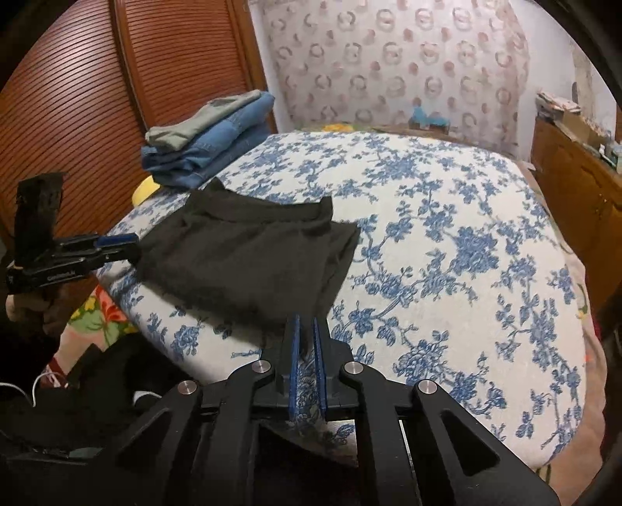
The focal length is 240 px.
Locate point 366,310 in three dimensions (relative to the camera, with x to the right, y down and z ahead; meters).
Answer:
(0.043, 0.037, 0.162)

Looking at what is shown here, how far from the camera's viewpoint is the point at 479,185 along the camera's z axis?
24.6 centimetres

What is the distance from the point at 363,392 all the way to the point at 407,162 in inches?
13.10

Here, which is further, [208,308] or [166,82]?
[166,82]

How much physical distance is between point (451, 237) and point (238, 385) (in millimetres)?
212

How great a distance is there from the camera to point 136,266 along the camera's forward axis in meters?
0.230

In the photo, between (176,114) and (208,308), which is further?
(176,114)

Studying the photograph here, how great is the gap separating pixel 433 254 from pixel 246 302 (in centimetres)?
15.6

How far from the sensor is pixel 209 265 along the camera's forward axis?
7.82 inches

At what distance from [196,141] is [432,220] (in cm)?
38.2

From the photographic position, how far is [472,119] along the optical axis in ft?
4.444

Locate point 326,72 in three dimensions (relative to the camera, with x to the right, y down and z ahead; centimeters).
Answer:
(19.2, -162.6, 163.7)

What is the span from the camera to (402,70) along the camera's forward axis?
4.488ft

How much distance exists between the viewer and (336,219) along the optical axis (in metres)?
0.239

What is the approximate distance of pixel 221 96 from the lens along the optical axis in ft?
3.171

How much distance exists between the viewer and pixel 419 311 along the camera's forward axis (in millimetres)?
151

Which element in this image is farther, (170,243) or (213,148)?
(213,148)

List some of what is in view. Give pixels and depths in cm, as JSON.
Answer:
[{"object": "bed", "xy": [446, 233], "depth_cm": 19.8}]
